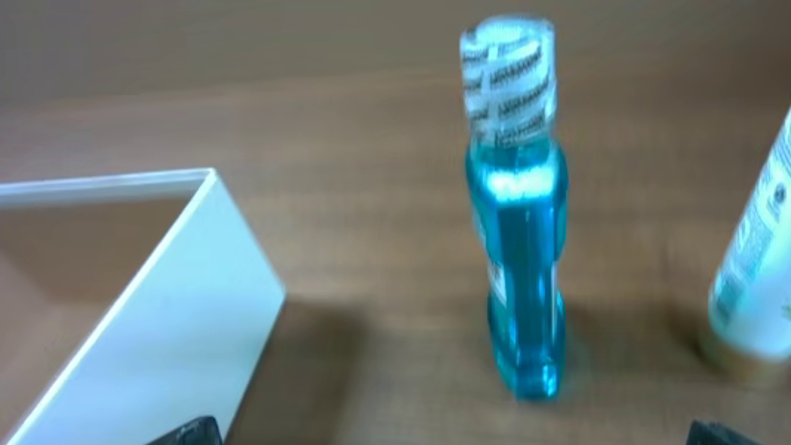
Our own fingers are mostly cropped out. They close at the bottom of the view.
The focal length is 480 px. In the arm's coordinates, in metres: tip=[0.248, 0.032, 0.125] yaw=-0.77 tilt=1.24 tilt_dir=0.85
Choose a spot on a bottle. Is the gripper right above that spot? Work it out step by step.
Bottle: pixel (516, 162)
Where the gripper would land: below the picture
Offset right in the picture ≈ 0.016 m
Offset up in the picture ≈ 0.097 m
Picture right, in the arm's axes = (cos(yaw), sin(yaw)) = (cos(-0.77), sin(-0.77)) = (0.718, -0.696)
Picture up, in the arm's axes = (-sin(yaw), cos(yaw)) = (0.696, 0.718)
Move = offset right · picture right + offset up · picture up = 0.016 · (0.718, -0.696) + 0.097 · (0.696, 0.718) = (0.079, 0.059) m
Goal = tip + move = (0.248, 0.032) + (0.079, 0.059) = (0.327, 0.091) m
Distance to move = √(0.079² + 0.059²) = 0.099 m
Lined up (within 0.02 m)? 0.099 ≥ 0.02, so no
